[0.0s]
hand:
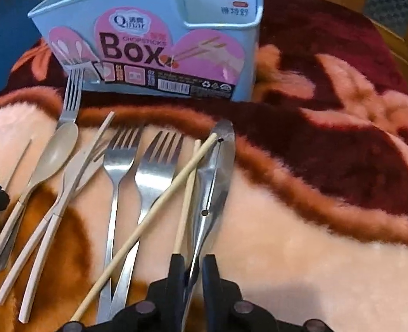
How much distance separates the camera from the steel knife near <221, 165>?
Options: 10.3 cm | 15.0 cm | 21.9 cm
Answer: 15.0 cm
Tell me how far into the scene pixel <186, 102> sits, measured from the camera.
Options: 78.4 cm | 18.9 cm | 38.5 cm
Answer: 18.9 cm
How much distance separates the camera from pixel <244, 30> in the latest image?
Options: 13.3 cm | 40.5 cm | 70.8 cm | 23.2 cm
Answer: 13.3 cm
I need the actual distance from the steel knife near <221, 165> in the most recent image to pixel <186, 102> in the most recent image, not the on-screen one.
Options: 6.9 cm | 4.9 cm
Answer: 6.9 cm
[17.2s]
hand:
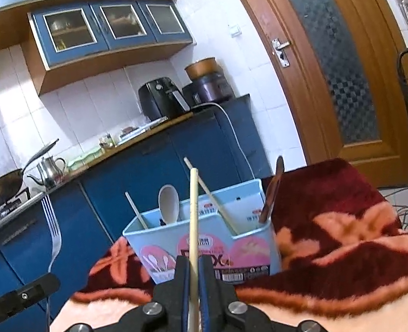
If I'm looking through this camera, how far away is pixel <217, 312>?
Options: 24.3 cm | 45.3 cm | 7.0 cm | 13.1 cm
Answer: 7.0 cm
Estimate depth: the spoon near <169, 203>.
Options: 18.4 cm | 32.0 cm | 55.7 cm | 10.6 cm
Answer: 32.0 cm
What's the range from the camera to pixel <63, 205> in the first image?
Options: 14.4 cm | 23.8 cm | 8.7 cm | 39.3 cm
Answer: 14.4 cm
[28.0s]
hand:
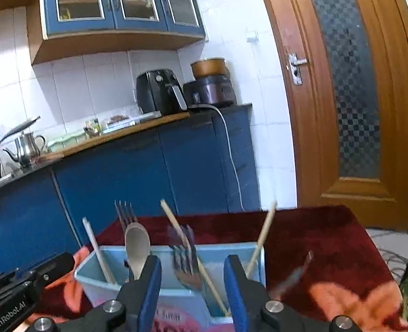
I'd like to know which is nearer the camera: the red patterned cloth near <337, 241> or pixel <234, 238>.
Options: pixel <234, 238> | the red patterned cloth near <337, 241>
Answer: the red patterned cloth near <337, 241>
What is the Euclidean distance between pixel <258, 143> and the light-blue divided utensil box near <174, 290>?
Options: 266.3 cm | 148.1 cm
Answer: 148.1 cm
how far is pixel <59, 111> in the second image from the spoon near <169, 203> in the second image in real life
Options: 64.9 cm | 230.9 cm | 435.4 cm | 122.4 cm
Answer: 122.4 cm
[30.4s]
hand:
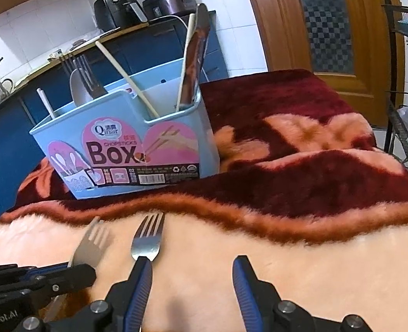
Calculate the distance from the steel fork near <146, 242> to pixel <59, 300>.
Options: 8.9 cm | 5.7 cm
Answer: 8.9 cm
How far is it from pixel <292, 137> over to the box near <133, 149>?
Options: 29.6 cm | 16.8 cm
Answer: 16.8 cm
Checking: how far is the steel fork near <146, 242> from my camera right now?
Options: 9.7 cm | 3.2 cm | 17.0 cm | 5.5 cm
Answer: 17.0 cm
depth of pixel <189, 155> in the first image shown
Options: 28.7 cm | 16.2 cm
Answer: 16.2 cm
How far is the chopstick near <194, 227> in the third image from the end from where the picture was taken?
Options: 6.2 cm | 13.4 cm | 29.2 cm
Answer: 13.4 cm
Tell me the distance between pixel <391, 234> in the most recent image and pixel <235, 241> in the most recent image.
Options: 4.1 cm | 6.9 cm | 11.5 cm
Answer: 11.5 cm
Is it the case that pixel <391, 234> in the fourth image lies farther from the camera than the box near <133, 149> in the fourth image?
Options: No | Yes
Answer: No
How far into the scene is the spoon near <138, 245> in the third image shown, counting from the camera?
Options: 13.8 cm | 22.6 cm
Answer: 22.6 cm
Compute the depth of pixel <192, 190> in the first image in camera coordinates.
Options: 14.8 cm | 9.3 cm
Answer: 14.8 cm
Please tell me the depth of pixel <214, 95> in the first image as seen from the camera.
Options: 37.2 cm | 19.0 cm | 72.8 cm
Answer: 19.0 cm
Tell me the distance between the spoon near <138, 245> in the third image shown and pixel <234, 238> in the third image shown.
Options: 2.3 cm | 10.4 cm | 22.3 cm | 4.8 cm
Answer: 22.3 cm
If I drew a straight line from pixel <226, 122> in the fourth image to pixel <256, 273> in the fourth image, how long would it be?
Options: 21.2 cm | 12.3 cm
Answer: 21.2 cm
